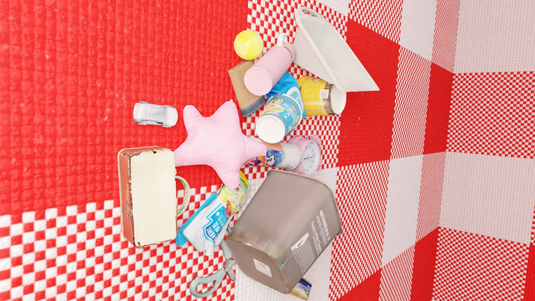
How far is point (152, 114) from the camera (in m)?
0.68
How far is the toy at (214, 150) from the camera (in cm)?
78.8
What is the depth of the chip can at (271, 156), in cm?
93.3
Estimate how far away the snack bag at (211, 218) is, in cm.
83.1
